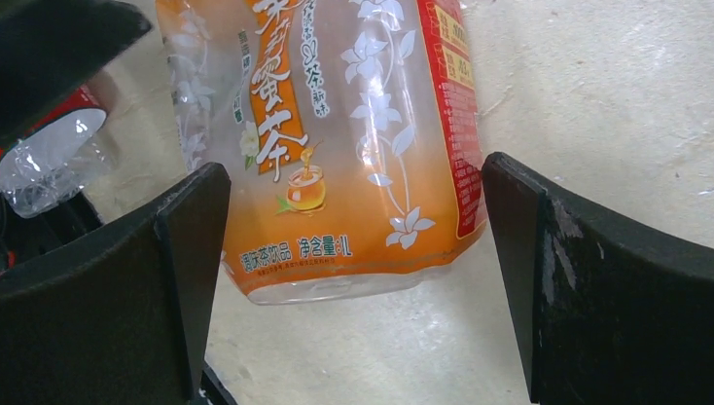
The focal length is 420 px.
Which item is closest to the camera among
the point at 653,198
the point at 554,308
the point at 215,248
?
the point at 554,308

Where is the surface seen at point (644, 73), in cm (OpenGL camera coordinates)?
(13.5, 6.0, -19.8)

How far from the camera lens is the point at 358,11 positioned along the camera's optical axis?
0.131 m

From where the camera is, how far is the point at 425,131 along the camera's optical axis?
128 millimetres

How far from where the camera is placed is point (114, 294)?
0.264ft

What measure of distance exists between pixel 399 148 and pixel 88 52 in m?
0.097

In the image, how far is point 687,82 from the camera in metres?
0.193

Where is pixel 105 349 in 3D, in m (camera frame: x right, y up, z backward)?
(-0.047, -0.028, -0.078)

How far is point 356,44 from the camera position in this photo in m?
0.130

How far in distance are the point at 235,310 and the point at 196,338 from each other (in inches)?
4.22

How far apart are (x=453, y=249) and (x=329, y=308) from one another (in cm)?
9.8

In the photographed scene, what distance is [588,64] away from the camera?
0.667 feet

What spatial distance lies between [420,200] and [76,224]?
20.6 centimetres

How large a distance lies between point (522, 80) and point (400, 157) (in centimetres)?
11.7

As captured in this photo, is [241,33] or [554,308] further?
[241,33]

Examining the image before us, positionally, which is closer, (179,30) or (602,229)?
(602,229)

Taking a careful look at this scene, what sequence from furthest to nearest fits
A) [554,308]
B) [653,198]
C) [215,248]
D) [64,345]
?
[653,198]
[215,248]
[554,308]
[64,345]

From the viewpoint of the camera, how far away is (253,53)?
0.483 ft

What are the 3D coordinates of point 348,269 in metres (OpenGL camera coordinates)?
(-0.003, -0.020, -0.129)

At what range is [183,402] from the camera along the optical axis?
0.349 ft

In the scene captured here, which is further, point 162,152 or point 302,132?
point 162,152

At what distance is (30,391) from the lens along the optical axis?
6.1 centimetres

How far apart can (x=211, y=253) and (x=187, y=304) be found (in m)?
0.023
